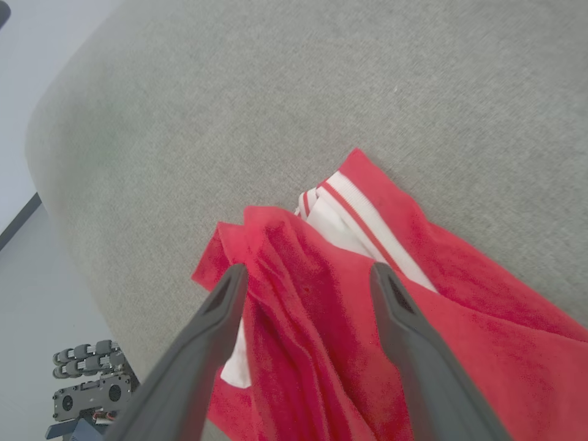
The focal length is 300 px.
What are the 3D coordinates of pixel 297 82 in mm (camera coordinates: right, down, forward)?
(3, -110, 240)

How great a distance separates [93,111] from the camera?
0.323 meters

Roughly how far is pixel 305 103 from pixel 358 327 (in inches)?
6.53

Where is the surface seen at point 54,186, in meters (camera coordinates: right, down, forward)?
(-0.254, -0.036, 0.319)

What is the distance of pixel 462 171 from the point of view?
6.81 inches

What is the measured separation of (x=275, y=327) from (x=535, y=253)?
0.139 meters

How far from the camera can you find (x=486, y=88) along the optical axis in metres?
0.185

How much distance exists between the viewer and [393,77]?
212 mm

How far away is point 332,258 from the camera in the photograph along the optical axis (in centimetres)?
15.8

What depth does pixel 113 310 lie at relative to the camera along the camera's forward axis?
0.820ft

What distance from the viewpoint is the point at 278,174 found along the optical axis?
0.715 ft

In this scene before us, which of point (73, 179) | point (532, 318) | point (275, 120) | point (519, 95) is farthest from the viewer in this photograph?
point (73, 179)

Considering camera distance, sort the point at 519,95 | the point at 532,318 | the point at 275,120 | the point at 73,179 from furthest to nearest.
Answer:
the point at 73,179 → the point at 275,120 → the point at 519,95 → the point at 532,318

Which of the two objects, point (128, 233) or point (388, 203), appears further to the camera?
point (128, 233)

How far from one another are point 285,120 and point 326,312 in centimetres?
14.7

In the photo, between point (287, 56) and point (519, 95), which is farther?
point (287, 56)

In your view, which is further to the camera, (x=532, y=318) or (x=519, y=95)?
(x=519, y=95)

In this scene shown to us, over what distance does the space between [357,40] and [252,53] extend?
93 mm

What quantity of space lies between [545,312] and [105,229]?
325 millimetres

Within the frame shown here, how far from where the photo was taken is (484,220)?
0.162m

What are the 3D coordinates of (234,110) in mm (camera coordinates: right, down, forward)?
(-50, -92, 252)

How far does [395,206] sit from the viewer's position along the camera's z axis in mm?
170

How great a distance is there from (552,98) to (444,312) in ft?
0.478
